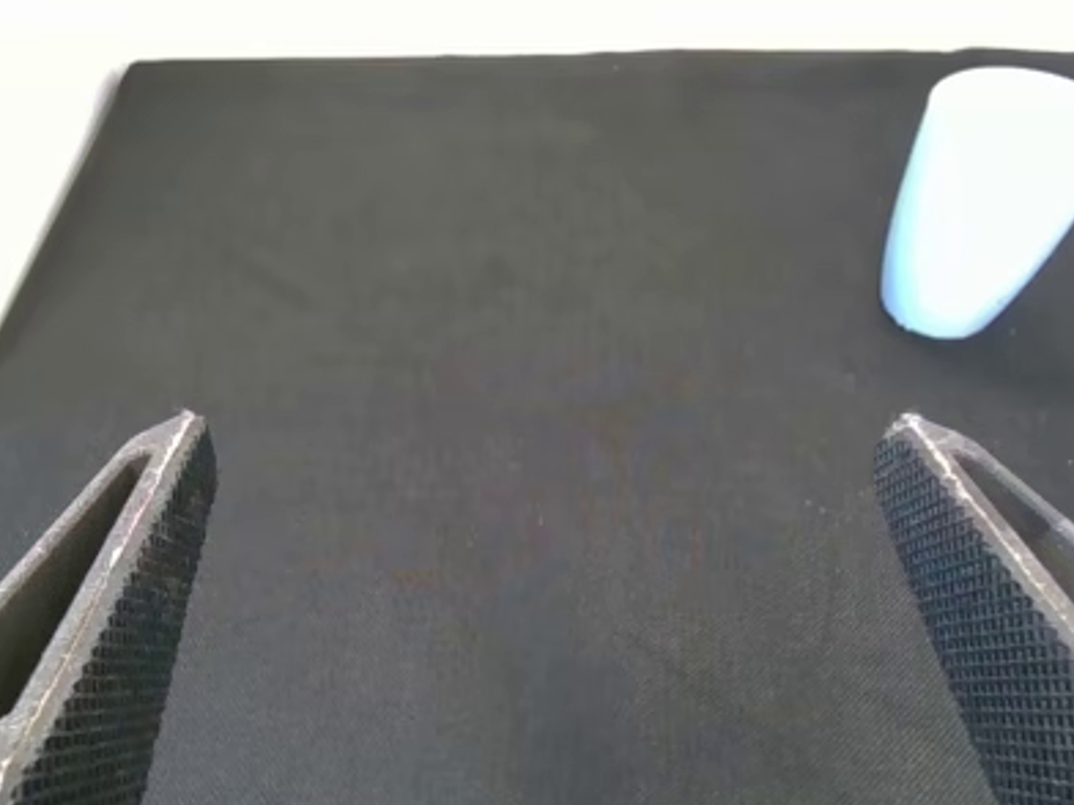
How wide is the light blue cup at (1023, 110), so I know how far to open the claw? 7.2 cm
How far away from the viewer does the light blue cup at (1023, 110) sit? 38.3 cm
